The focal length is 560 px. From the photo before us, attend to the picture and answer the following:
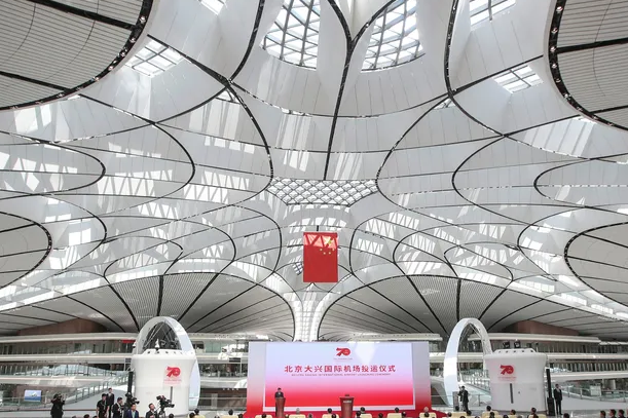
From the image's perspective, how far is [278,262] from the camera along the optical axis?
146 ft

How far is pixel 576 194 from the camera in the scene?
21539 millimetres

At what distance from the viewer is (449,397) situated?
37602 millimetres

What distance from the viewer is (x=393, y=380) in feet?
104

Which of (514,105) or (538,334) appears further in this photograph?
(538,334)

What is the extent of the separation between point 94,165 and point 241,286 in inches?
1301

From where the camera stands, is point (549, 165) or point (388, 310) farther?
point (388, 310)

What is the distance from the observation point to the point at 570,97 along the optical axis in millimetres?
10379

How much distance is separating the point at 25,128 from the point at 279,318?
52060 mm

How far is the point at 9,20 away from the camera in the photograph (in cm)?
818

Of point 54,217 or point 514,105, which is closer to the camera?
point 514,105

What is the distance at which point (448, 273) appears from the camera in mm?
45756

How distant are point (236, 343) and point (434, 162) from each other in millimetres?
53429

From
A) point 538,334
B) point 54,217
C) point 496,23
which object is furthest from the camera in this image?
point 538,334

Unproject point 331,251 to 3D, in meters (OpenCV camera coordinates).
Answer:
(0.87, 2.05, 26.99)

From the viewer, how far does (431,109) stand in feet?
53.7

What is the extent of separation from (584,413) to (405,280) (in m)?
17.8

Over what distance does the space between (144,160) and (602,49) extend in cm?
1614

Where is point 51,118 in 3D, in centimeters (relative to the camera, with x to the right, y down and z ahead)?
(-685, -234, 1535)

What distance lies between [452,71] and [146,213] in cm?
1928

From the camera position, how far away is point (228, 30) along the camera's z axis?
40.8 feet

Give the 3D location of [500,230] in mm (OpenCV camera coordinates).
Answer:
(10346, 1216, 30705)

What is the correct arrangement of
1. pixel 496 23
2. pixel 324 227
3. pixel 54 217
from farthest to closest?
pixel 324 227 > pixel 54 217 > pixel 496 23
